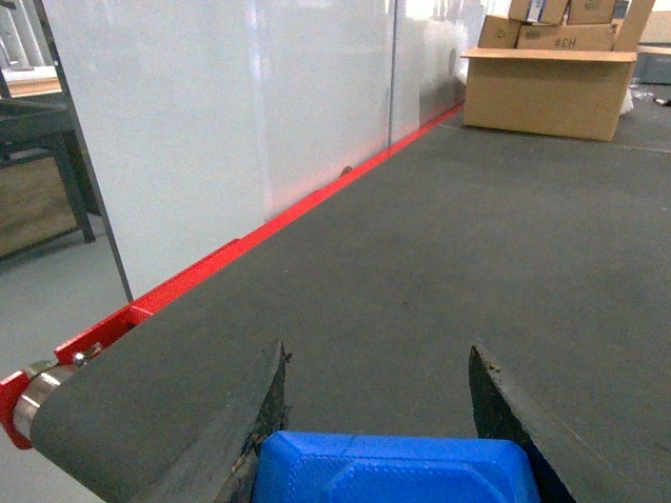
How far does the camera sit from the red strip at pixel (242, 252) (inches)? approximately 26.7 in
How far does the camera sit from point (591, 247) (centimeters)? approximately 66.1 cm
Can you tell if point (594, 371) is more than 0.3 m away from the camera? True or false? true
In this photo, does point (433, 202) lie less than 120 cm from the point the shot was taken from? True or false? true
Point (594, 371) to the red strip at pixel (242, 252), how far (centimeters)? approximately 50.1 cm
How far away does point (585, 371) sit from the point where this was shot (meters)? approximately 0.421 m
